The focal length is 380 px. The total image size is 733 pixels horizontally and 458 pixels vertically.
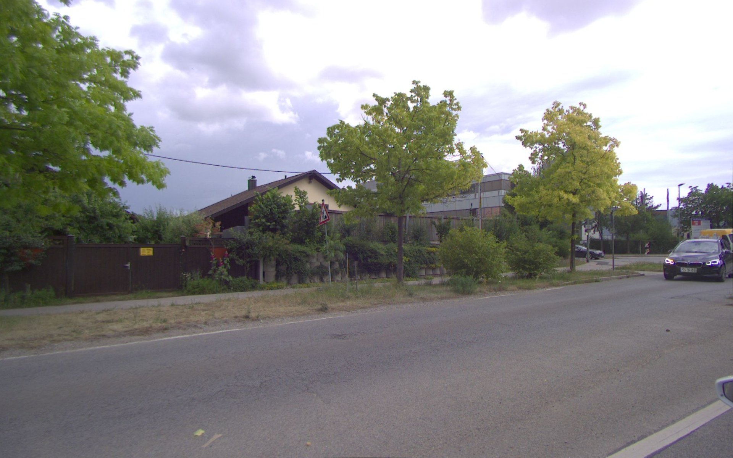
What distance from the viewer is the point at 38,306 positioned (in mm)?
10174

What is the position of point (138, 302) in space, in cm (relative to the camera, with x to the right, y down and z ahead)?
(-637, 188, 1035)

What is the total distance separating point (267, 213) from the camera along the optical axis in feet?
51.0

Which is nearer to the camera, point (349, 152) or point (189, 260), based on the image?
point (349, 152)

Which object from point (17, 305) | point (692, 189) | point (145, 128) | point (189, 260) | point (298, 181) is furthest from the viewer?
point (692, 189)

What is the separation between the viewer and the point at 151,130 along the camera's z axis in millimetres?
7595

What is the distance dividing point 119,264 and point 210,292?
9.62 ft

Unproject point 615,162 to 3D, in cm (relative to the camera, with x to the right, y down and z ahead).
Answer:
(959, -261, 1463)

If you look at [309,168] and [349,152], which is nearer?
[349,152]

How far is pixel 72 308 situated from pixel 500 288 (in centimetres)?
1113

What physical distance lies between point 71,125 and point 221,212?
30251 millimetres

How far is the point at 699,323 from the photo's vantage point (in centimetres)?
642

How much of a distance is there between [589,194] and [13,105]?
17.0 m

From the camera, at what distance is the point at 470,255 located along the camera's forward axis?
13.0 m

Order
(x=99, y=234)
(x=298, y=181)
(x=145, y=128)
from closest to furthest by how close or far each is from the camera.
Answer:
1. (x=145, y=128)
2. (x=99, y=234)
3. (x=298, y=181)

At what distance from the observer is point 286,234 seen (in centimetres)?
1623

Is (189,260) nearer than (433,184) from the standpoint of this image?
No

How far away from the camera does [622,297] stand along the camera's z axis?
32.1ft

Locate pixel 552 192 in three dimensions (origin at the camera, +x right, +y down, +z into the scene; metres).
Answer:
(7.42, -1.55, 15.25)

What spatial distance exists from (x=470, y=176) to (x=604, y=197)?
24.9 ft

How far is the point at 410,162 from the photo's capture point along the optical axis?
11522 millimetres

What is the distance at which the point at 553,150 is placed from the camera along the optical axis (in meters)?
16.0

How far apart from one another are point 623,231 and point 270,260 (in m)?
47.9
